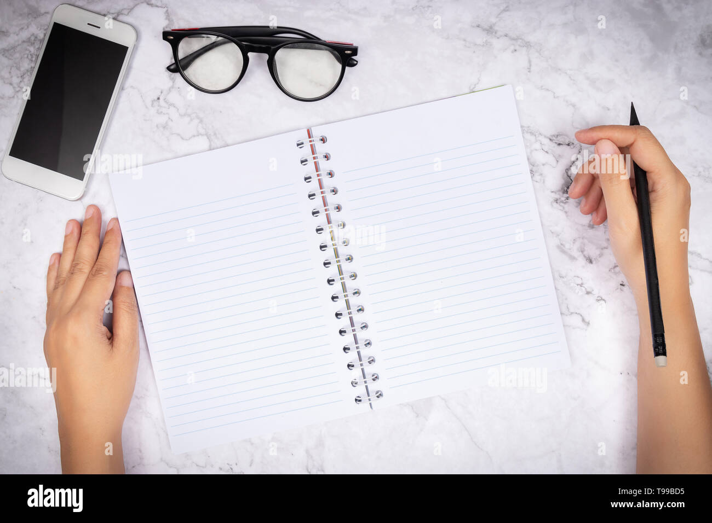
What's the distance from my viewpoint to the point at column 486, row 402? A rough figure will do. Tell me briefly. The depth is 18 inches.
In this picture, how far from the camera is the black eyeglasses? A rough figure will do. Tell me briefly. Roughly 18 inches.
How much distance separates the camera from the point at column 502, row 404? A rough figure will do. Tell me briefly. Approximately 18 inches.
